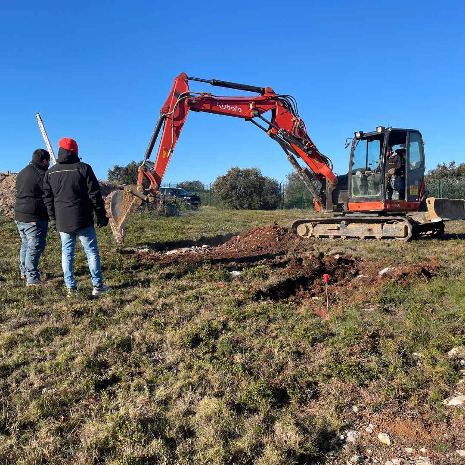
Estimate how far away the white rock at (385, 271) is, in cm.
640.8
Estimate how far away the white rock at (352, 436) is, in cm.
256.2
